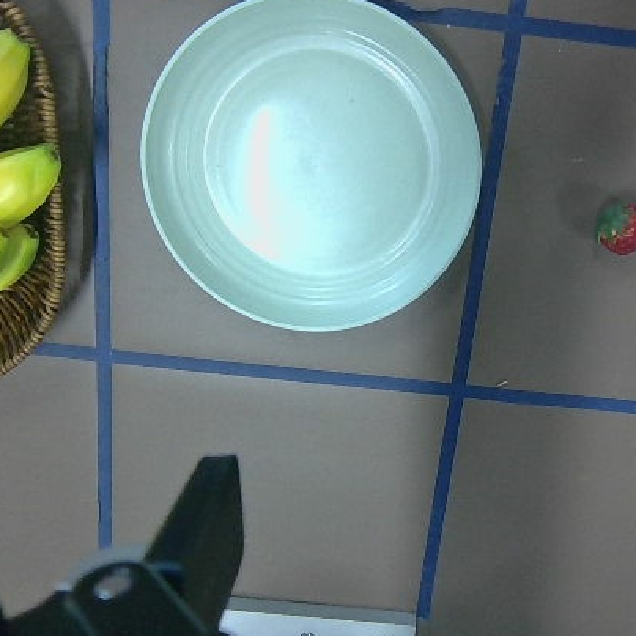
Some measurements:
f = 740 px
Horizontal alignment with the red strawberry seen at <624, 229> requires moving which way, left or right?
right
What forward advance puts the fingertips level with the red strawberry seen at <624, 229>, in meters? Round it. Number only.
0.29
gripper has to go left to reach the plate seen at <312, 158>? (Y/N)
Y
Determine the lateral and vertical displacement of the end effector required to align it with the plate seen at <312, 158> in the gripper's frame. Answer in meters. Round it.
0.08 left / 0.06 up
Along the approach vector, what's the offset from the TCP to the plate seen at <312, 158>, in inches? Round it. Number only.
12
